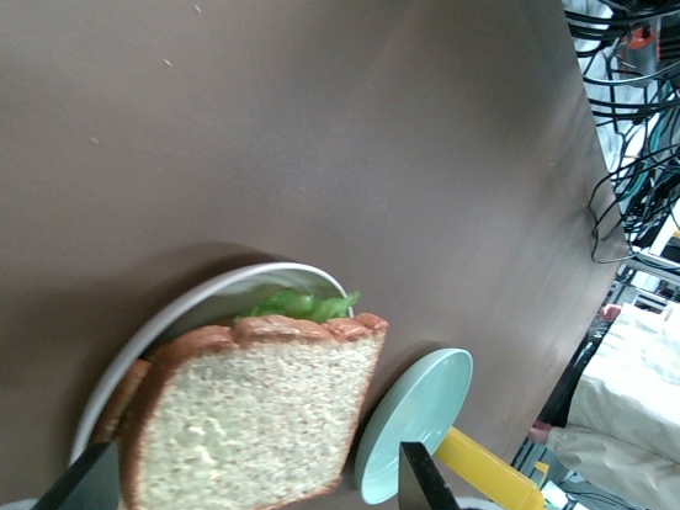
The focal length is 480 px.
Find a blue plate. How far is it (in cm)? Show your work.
Location: (418, 410)
Edge pixels: (362, 494), (459, 349)
Apparent span = sqrt((459 - 362)^2 + (494 - 349)^2) = 174 px
Actual span ≈ 18.5 cm
Depth = focal length * actual span / apparent span = 480 * 18.5 / 174 = 51.0 cm
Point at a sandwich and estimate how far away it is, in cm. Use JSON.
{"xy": [232, 429], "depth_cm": 23.2}
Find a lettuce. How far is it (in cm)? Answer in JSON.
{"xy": [290, 303], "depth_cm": 27.7}
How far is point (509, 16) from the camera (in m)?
0.35
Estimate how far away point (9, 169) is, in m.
0.17
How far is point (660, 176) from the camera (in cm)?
85.4
